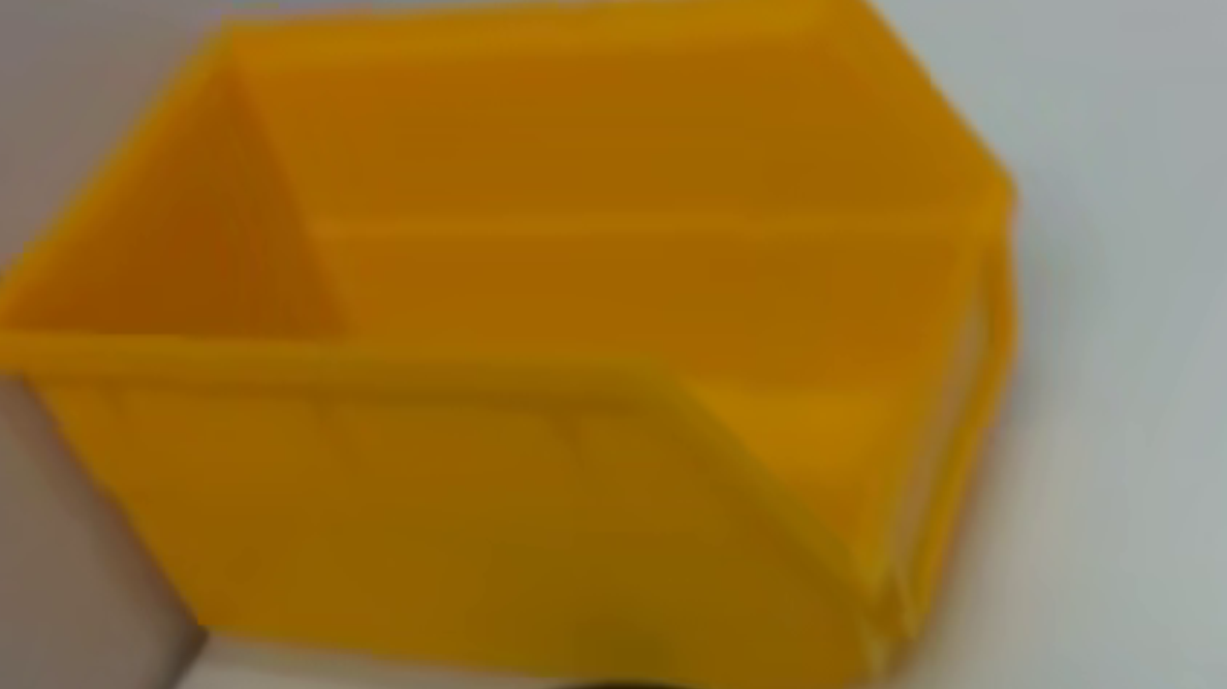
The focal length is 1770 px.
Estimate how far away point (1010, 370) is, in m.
0.493
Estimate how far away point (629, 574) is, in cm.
40.1
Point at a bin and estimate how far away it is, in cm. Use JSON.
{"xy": [437, 393], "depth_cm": 37.3}
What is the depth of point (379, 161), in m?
0.502
